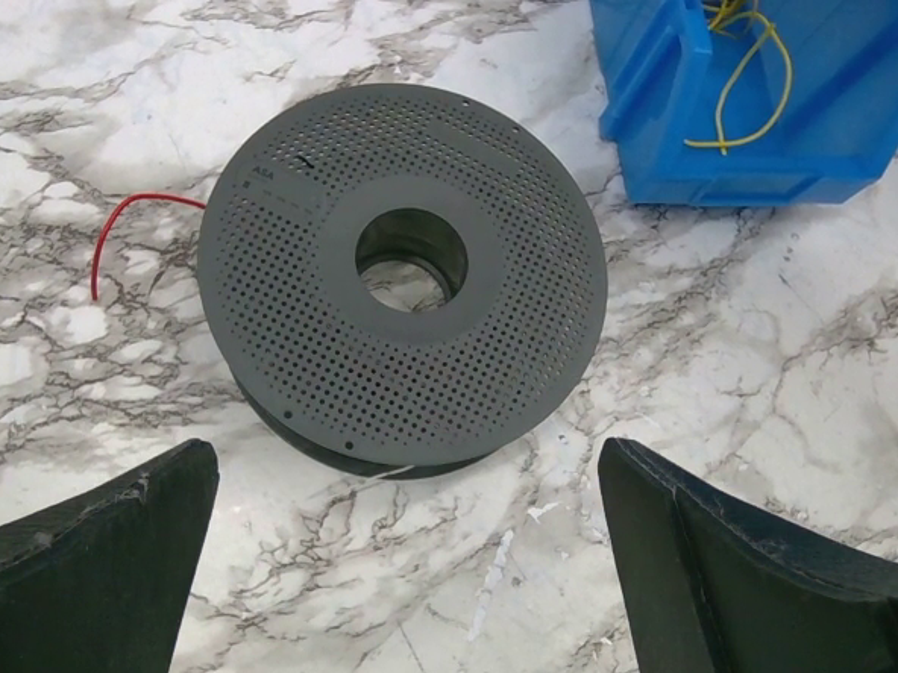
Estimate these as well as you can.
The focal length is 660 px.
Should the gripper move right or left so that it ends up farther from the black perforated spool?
right
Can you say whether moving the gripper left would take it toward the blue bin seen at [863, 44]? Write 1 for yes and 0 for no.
0
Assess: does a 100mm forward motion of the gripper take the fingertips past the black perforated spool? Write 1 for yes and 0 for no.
0
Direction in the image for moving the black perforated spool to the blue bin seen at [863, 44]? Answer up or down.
up
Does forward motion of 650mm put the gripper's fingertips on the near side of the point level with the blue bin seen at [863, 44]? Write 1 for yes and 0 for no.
0
